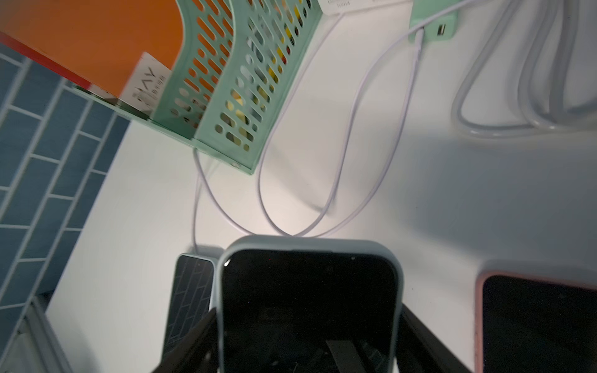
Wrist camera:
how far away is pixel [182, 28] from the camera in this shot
Roughly 23.0 cm.

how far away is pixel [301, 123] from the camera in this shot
Roughly 25.6 cm.

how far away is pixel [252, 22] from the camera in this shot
Roughly 19.7 cm.

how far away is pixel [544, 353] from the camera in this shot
Roughly 13.8 cm.

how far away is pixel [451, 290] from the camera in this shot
Roughly 16.8 cm.

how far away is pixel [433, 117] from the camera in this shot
Roughly 20.1 cm.

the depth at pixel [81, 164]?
Depth: 40.9 cm.

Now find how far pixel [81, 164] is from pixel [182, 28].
Around 36.8 cm.

